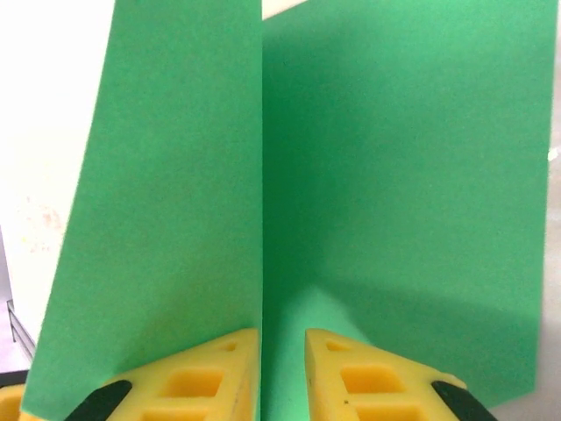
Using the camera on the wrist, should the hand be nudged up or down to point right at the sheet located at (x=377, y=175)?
up
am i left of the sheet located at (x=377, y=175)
Yes
